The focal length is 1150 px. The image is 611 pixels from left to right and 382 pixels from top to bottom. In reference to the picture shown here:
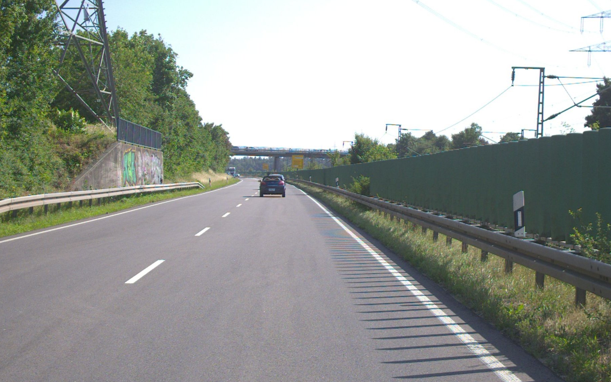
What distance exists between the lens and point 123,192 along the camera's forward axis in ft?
150

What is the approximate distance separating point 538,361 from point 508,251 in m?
5.26

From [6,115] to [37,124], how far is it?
8.74ft

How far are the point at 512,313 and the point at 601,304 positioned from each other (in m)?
0.94

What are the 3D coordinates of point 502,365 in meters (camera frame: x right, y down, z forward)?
(1.61, 1.41, 9.43)

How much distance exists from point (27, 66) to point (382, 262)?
1138 inches

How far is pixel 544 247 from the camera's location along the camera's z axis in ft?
41.8

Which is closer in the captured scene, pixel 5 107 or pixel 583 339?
pixel 583 339

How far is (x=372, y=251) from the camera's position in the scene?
74.6 ft

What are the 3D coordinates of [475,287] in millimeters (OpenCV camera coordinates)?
(2192, 1240, 14899)

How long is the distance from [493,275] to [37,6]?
120 ft

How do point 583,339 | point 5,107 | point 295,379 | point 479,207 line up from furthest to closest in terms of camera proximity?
point 5,107 → point 479,207 → point 583,339 → point 295,379

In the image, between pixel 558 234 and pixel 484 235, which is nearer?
pixel 558 234

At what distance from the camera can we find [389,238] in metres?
27.0

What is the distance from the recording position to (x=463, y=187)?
69.3 ft

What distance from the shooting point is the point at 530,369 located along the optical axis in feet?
30.4

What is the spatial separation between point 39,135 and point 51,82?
2.27 m

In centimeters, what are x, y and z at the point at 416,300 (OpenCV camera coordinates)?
(135, 133, 1415)

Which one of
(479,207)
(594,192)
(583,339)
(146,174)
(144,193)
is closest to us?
(583,339)

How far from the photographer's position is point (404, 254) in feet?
71.6

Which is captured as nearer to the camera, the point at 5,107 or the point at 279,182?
the point at 5,107

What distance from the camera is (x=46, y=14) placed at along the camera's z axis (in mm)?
47082

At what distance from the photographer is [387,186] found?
127ft
